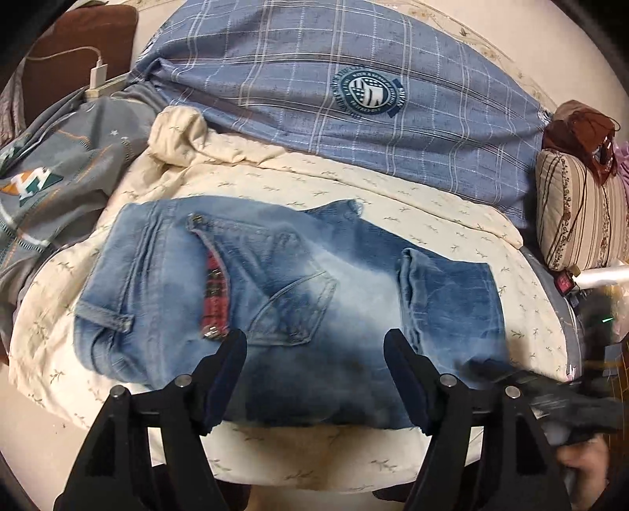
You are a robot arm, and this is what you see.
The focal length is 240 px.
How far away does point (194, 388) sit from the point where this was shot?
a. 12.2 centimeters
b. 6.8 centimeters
b. 6.8 centimeters
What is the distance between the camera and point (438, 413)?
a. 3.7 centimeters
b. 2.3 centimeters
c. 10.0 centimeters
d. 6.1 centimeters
d. 6.1 centimeters
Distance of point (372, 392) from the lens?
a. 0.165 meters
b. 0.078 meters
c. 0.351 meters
a. 0.165 meters
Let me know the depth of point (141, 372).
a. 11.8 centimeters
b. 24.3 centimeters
a. 11.8 centimeters
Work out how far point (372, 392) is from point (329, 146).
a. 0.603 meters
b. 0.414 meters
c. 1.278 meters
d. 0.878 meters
b. 0.414 meters
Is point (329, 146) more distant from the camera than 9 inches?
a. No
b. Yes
b. Yes
